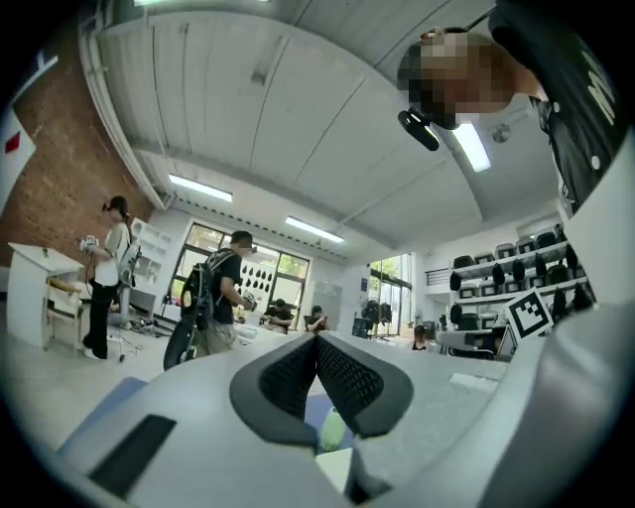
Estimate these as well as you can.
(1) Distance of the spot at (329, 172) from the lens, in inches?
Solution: 79.9 inches
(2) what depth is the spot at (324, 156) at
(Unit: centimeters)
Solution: 178.4 centimeters
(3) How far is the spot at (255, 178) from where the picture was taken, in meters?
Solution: 2.262 meters
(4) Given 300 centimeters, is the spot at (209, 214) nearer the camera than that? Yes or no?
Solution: no
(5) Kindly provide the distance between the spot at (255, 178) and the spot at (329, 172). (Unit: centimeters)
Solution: 125.2 centimeters
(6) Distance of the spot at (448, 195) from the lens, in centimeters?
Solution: 184.2 centimeters
